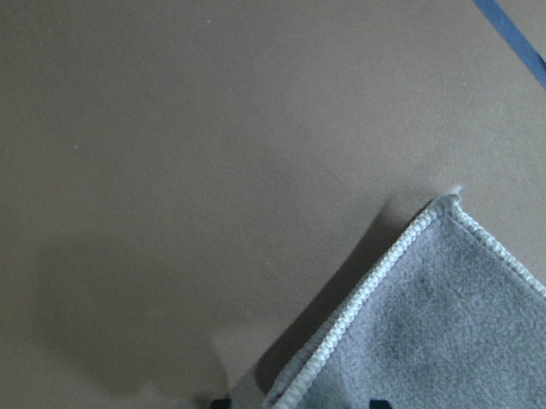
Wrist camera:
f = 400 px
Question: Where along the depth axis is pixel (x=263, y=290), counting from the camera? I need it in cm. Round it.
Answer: Estimated at 16 cm.

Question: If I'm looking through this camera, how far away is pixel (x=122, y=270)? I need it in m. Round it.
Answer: Roughly 0.15 m.

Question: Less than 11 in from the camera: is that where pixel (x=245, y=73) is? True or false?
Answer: true

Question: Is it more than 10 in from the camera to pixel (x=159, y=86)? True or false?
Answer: false

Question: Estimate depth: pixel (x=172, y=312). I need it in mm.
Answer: The camera is 155 mm from pixel (x=172, y=312).

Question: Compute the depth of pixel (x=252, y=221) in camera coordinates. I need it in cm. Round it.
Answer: Roughly 16 cm.

